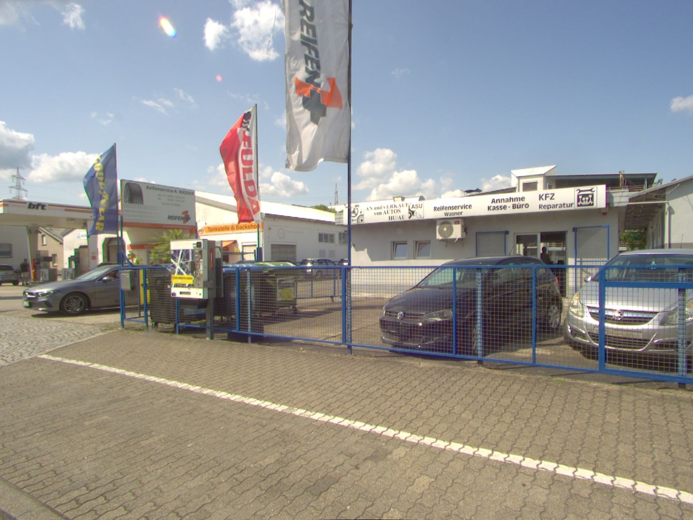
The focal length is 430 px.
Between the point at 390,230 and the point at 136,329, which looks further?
the point at 390,230

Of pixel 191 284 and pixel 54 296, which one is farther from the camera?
pixel 54 296

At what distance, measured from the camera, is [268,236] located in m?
30.6

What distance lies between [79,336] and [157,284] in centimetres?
172

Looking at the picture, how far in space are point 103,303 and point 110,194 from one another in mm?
6446

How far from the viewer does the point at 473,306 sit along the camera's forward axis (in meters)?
5.41

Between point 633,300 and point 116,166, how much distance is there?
18390mm

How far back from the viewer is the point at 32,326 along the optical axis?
1014cm

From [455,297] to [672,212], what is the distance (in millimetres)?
29341

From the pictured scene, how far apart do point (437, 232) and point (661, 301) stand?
9.96 meters

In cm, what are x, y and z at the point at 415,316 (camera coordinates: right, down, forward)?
(101, 78, 613)

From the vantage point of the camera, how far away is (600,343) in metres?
5.26

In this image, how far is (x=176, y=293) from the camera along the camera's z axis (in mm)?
8034

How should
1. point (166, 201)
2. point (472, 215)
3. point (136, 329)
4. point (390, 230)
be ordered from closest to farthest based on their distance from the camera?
point (136, 329) < point (166, 201) < point (472, 215) < point (390, 230)

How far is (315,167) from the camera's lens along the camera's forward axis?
20.5 ft

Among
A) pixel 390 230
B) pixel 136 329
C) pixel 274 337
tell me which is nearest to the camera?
pixel 274 337

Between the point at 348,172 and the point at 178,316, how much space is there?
183 inches

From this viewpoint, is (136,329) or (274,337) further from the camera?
(136,329)

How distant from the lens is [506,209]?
43.6 ft

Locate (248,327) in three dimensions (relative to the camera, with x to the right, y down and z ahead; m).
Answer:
(-1.77, 1.17, 7.78)

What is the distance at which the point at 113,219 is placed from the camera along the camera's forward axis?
692 inches

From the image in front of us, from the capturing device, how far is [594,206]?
470 inches

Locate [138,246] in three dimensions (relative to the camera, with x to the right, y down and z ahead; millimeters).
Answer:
(-18513, -1107, 38817)
